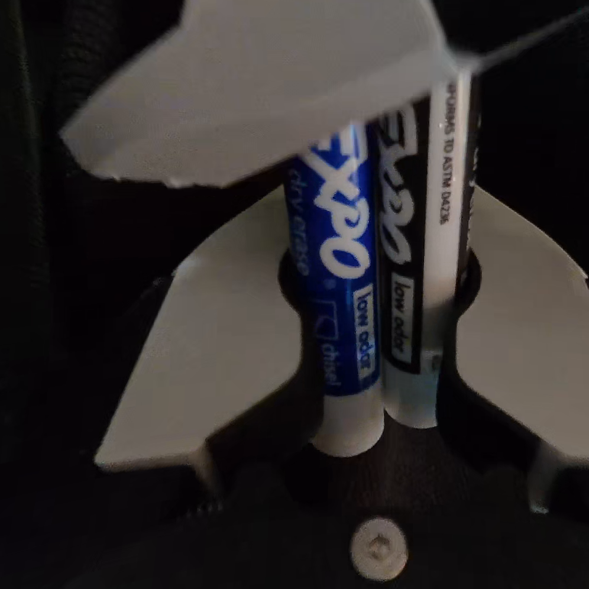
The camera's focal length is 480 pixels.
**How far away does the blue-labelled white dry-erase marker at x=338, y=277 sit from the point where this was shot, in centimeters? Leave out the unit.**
8.3

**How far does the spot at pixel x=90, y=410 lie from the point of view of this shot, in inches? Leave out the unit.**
3.1

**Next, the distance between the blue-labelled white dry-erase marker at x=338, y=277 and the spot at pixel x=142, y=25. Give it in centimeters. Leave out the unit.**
15.6

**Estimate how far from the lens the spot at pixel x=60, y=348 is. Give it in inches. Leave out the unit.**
6.2

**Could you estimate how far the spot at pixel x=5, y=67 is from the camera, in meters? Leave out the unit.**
0.168

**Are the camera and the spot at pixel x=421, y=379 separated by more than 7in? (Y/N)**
N

